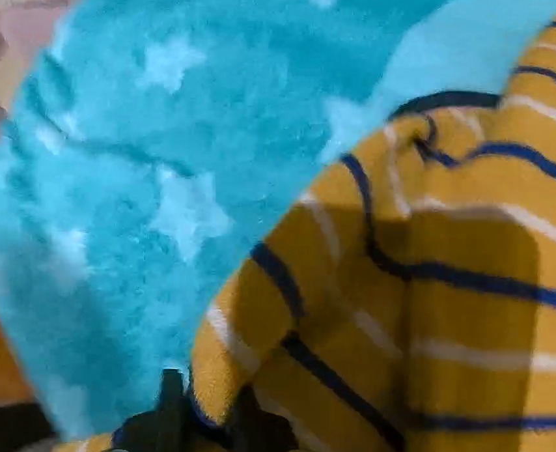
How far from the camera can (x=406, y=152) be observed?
15.8 cm

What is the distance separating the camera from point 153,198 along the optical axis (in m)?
0.234

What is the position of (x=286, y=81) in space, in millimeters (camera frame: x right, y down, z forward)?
(7, -81, 217)

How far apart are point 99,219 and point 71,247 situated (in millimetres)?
33

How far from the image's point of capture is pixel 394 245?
6.07 inches

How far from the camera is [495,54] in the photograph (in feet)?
0.581

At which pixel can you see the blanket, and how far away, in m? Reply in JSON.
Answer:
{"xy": [174, 121], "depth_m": 0.240}

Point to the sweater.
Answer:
(532, 316)

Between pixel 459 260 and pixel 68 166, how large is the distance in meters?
0.266

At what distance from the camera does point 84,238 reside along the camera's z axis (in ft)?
0.822

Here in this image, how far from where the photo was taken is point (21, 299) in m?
0.266

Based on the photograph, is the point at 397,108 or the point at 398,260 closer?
the point at 398,260

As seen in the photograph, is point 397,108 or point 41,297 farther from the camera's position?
point 41,297

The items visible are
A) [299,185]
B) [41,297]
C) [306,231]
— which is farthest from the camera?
[41,297]

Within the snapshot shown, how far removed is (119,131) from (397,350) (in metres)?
0.221

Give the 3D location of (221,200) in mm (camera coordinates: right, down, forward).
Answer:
(-30, -14, 217)

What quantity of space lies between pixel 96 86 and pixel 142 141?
0.261ft

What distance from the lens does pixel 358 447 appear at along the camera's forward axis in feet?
0.429

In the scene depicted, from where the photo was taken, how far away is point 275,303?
0.119 meters
